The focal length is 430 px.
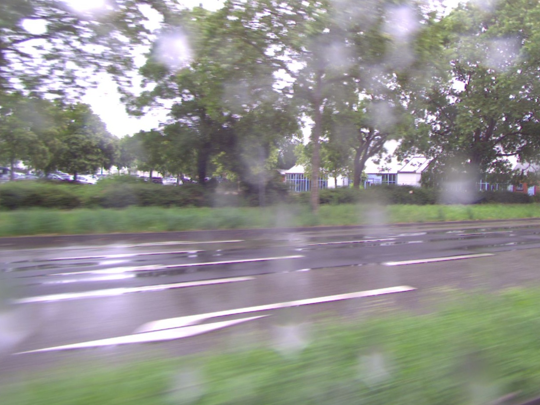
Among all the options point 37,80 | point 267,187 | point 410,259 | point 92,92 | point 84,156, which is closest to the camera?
point 410,259

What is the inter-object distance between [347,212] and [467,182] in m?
25.3

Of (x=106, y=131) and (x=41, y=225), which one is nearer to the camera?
(x=41, y=225)

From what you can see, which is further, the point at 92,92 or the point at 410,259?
the point at 92,92

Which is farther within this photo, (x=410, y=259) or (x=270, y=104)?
(x=270, y=104)

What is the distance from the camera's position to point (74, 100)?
15831mm

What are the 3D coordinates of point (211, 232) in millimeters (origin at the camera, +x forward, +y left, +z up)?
(14498, 1888, -952)

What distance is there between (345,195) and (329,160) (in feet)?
60.7

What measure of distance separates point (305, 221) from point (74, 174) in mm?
44423

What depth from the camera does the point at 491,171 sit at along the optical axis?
4364cm

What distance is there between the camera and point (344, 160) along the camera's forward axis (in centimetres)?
4186

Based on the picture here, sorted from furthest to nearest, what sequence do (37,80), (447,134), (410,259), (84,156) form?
(84,156) → (447,134) → (37,80) → (410,259)

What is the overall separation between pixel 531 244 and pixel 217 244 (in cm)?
972

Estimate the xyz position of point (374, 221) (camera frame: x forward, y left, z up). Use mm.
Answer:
(17621, -4419, -787)

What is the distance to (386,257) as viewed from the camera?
29.5ft

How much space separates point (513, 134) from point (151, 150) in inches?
1180

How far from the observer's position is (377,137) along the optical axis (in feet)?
119

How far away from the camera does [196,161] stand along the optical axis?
1260 inches

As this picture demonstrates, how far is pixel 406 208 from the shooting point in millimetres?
21490

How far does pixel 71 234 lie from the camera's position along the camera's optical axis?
13.1 meters

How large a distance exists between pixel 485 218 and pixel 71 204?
67.3 feet

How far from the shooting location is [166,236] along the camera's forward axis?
13880 millimetres

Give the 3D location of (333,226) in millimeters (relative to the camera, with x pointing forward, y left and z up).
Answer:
(16430, -2470, -914)
